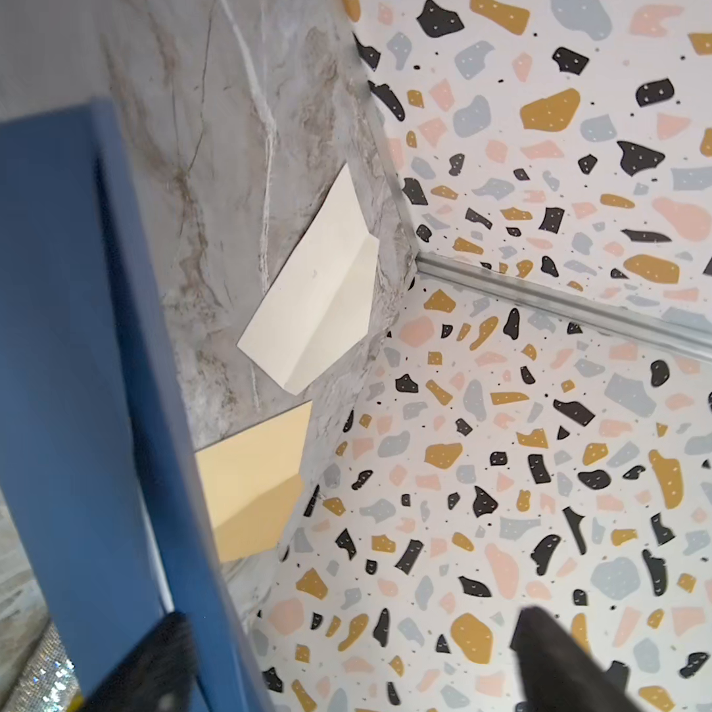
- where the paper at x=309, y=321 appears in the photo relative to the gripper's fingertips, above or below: above
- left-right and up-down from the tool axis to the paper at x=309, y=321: left 54 millimeters, then down 86 millimeters
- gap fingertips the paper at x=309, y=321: 433 millimeters
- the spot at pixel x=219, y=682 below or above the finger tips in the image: below
